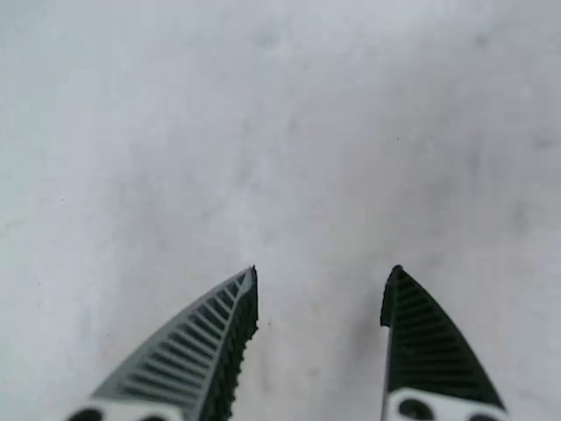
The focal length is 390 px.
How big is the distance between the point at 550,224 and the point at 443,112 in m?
0.050

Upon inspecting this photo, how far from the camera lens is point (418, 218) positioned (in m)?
0.137

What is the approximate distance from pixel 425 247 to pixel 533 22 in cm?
8.5

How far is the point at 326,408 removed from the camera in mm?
139

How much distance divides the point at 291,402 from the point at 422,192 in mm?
88

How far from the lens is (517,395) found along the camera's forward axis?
119mm

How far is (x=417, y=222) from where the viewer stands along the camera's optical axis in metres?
0.137

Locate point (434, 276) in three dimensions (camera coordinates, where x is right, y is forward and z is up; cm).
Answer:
(5.1, 13.2, -2.2)

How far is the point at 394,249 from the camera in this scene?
138 mm

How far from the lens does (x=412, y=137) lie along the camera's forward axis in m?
0.142

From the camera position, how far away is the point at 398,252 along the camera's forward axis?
5.41 inches

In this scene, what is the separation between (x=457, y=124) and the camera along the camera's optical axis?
0.138 metres

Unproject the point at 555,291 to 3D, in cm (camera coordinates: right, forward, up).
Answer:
(8.3, 11.9, -2.4)

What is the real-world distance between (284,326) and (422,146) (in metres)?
0.082

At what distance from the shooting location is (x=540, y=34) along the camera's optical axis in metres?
0.133

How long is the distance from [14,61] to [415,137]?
234mm

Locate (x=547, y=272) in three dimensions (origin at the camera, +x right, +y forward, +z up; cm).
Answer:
(8.2, 12.1, -1.9)
